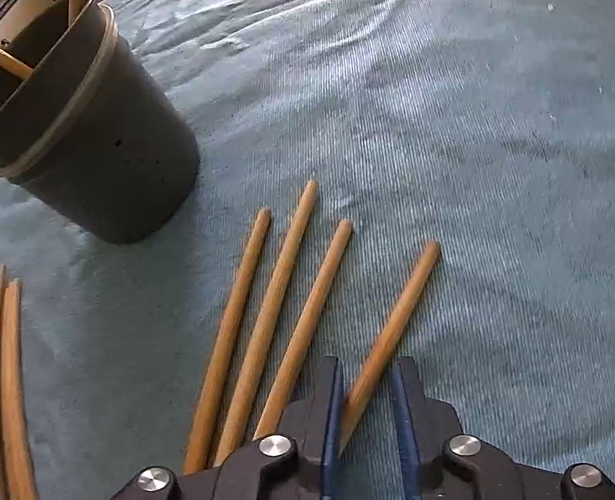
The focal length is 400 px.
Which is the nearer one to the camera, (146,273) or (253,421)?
(253,421)

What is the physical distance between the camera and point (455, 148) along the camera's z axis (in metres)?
0.150

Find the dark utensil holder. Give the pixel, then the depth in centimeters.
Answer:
(111,156), 14.0 centimeters

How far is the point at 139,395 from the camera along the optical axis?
0.494 ft

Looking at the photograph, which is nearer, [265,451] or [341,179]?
[265,451]

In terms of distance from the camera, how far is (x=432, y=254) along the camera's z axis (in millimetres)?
133

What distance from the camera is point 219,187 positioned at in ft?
0.589

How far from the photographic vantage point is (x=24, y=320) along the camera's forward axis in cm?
19.5

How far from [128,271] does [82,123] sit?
0.261 ft

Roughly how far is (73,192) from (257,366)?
0.101m

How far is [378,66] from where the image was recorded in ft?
0.593

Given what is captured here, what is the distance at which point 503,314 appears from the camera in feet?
0.391

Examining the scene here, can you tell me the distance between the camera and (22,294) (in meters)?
0.204

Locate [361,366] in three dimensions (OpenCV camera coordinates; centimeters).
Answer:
(1.8, 3.9, 12.8)

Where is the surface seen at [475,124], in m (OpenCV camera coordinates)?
(0.070, -0.054, 0.151)

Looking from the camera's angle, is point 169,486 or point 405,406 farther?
point 405,406

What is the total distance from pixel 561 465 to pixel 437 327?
6.4 centimetres

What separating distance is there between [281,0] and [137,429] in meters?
0.266
